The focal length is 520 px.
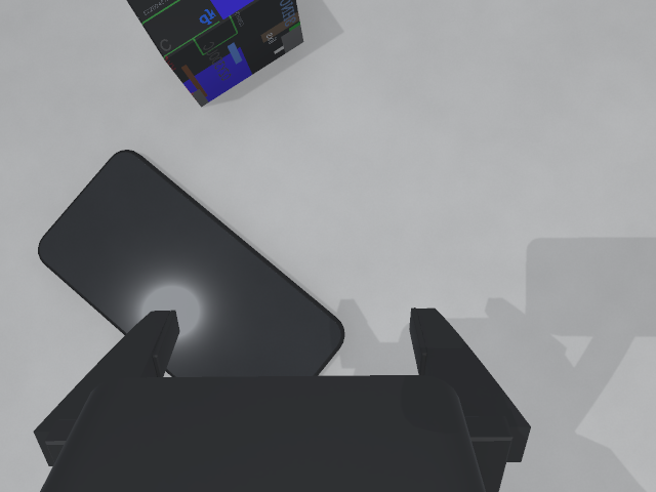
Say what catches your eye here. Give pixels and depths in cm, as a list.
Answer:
- box [218,39]: 23.4 cm
- phone [189,270]: 26.4 cm

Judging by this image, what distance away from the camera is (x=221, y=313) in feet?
0.855

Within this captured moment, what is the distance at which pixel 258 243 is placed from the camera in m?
0.272

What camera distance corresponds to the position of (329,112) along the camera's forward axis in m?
0.277

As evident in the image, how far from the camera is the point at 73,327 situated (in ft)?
0.891

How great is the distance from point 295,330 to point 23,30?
0.741 feet

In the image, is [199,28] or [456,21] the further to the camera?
[456,21]

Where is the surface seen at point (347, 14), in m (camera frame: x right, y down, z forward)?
(0.011, -0.125, 0.282)

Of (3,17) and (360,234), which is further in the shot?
(3,17)

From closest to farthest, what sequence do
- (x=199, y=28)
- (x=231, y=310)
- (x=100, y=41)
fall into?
(x=199, y=28) → (x=231, y=310) → (x=100, y=41)

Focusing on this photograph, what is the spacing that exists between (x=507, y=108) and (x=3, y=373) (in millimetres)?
297

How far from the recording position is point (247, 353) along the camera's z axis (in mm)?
258

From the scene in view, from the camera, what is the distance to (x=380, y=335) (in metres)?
0.264

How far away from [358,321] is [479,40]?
0.162 metres

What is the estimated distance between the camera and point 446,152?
0.893 feet

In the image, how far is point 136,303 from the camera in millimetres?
263

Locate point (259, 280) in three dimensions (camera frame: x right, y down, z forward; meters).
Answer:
(-0.034, 0.017, 0.261)

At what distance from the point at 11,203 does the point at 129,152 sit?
0.072m
